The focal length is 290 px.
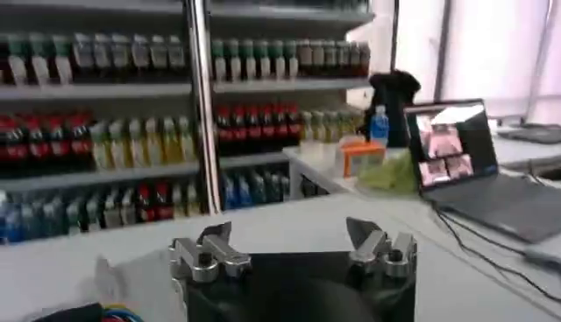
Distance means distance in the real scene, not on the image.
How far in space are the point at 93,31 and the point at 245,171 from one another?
1.053m

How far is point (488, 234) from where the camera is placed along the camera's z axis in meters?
0.565

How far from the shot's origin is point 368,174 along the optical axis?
0.834 metres

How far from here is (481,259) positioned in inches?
19.20

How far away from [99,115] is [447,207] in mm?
1600

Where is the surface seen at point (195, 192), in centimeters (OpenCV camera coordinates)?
(-43.8, 13.1, 142.6)

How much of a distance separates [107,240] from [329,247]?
1.434 feet

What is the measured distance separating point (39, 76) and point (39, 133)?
0.224 m

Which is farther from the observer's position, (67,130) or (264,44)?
(264,44)

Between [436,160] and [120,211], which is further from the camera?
[120,211]

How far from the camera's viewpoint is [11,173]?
116.1cm

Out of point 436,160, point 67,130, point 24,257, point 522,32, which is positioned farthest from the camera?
point 522,32

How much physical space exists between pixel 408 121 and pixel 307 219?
38.5cm

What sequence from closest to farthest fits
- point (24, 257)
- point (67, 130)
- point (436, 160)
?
point (24, 257) → point (436, 160) → point (67, 130)

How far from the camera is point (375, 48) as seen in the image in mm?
2089

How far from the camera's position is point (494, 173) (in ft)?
2.841

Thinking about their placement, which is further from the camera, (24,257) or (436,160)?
(436,160)

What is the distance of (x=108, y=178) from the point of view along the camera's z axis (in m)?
1.248

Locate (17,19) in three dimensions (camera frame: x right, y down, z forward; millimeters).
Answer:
(-1176, -648, 1276)

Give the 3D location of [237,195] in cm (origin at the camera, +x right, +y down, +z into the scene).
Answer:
(-23.9, 14.9, 148.0)

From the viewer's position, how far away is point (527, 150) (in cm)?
120.0

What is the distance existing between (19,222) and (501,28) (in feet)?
11.514

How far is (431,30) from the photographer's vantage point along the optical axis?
7.571 ft
